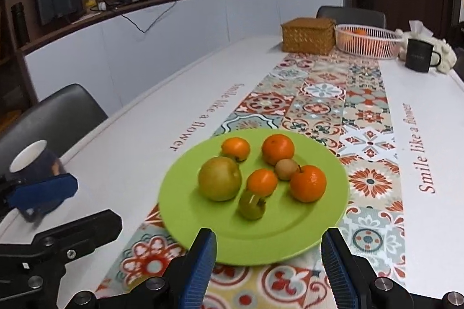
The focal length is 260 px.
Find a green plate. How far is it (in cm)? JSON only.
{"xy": [306, 236], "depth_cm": 23.2}
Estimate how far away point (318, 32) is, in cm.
72.7
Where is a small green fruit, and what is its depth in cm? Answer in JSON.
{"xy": [251, 204], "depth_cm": 25.6}
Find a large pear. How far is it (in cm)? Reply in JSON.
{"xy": [220, 178], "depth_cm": 26.4}
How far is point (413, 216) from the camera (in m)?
0.261
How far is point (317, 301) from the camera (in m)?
0.198
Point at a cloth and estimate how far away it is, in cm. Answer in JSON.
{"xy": [424, 149], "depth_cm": 36.0}
